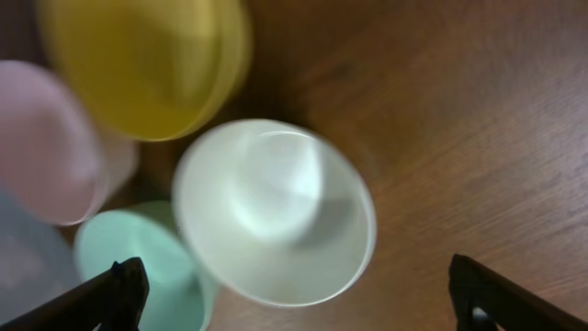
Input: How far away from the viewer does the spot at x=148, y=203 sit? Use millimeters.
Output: 244 millimeters
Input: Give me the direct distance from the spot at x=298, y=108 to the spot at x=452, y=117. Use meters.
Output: 0.091 meters
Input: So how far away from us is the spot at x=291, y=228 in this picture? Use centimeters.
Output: 22.2 centimeters
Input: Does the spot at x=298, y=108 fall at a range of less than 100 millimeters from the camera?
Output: no
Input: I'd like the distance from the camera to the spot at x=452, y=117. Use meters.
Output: 0.168 meters
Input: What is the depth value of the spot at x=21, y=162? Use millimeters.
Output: 240 millimeters
